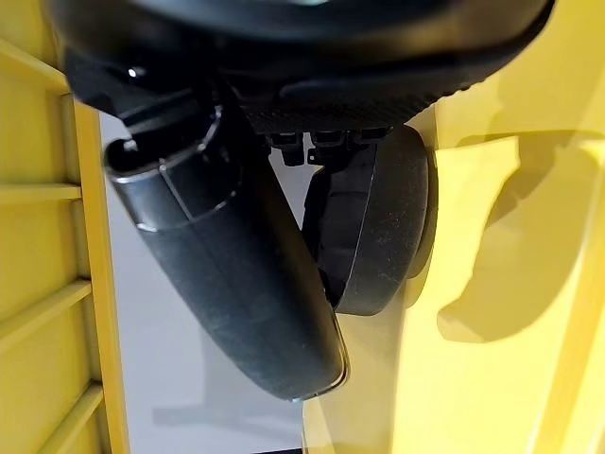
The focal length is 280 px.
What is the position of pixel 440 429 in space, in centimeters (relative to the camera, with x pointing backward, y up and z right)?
(-17.2, -11.9, 8.5)

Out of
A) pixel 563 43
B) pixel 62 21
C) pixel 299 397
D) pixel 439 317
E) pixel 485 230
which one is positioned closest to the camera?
pixel 62 21

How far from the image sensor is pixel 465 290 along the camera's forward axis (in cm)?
15.5

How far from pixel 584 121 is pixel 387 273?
0.10 metres

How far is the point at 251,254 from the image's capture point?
65 mm

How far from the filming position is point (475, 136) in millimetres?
150

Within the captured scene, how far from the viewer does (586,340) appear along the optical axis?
0.330 feet

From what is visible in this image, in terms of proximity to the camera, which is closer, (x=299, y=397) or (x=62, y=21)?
(x=62, y=21)

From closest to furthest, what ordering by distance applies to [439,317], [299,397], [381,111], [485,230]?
[381,111], [299,397], [485,230], [439,317]

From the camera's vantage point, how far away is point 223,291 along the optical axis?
6.7 centimetres

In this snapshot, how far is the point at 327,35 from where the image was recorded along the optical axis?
4.5cm

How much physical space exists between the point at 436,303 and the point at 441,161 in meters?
0.09

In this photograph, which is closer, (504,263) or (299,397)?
(299,397)

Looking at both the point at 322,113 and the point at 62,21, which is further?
the point at 322,113

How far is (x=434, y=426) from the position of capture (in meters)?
0.18

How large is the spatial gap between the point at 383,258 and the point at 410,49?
0.413 ft

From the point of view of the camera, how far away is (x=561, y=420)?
0.11m

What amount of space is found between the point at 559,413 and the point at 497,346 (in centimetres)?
3.2

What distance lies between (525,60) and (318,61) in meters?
0.13

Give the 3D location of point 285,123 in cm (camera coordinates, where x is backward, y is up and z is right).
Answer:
(-7.0, 2.7, -0.4)

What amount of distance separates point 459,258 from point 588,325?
0.06 metres

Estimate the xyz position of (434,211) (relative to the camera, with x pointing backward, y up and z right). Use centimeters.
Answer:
(-17.4, 1.3, 8.1)

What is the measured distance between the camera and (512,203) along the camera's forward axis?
0.423ft
